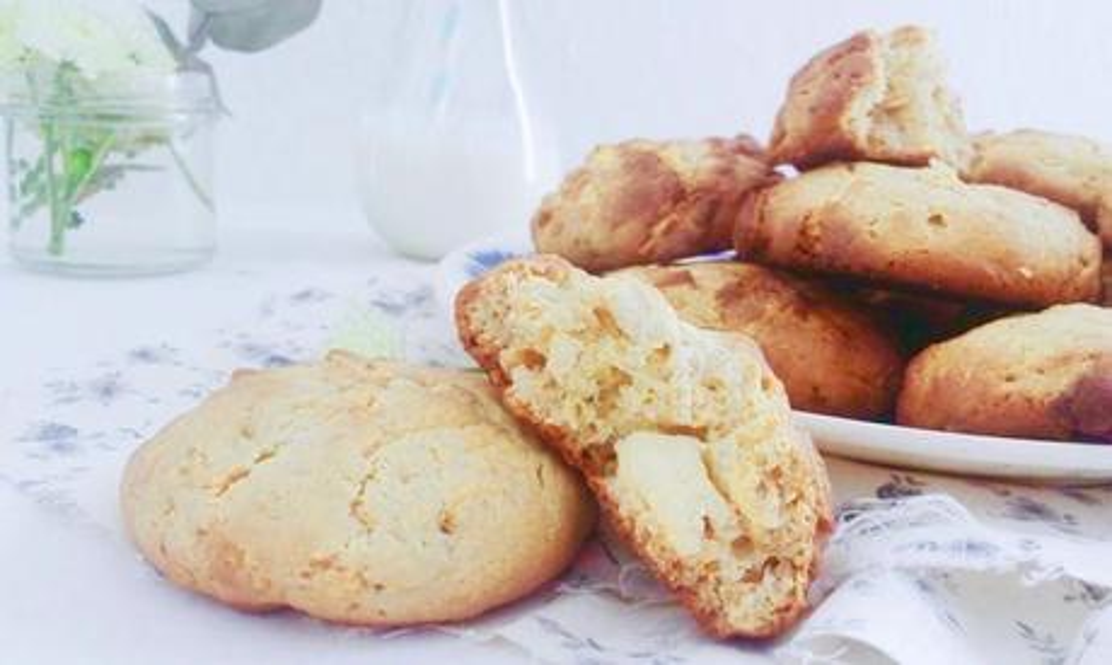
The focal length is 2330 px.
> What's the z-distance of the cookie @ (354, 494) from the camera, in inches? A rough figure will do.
approximately 16 inches
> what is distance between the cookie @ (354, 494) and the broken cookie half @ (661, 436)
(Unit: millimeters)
approximately 56 millimeters
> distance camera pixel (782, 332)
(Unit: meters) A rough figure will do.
approximately 0.49 meters
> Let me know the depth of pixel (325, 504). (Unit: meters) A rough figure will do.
approximately 0.39 meters
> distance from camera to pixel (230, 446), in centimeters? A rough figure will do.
approximately 41 centimeters
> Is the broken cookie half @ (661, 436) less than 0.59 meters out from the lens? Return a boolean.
true
